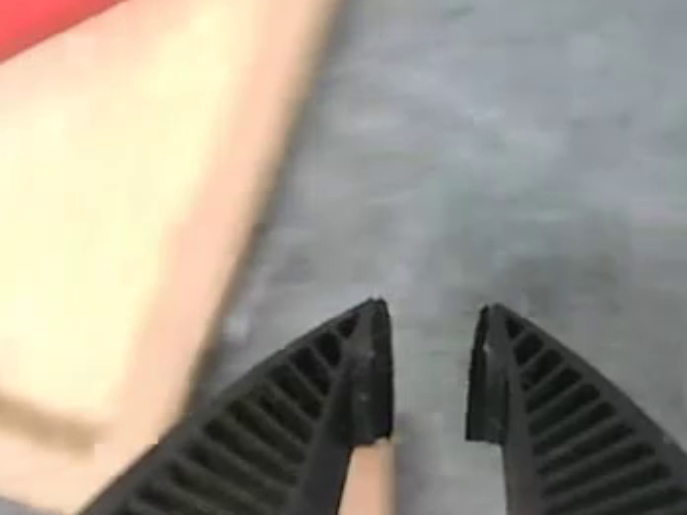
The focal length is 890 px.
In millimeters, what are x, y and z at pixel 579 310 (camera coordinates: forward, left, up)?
(159, -43, -10)

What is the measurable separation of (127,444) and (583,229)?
85 millimetres

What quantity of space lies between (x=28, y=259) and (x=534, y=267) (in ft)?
0.284

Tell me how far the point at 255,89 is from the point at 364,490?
7.0 centimetres

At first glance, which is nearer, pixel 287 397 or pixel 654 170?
pixel 287 397

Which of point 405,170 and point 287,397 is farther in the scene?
point 405,170

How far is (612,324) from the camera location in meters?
0.159

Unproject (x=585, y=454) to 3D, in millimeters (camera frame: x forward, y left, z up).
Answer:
(100, -27, -22)

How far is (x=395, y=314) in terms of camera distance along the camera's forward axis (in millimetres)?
159

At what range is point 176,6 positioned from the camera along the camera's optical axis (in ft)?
0.520

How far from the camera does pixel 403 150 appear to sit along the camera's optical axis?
159 mm

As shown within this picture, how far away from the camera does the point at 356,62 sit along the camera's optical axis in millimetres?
160

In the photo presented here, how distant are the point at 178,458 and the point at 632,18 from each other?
115mm

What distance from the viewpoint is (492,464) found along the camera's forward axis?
16.0 cm

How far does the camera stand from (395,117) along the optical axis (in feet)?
0.523

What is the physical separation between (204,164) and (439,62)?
46mm

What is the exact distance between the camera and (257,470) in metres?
0.098

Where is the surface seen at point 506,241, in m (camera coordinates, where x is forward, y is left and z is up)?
(0.159, -0.029, 0.003)

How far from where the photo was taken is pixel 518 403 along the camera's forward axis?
0.357 ft

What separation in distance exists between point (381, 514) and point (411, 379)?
0.023m
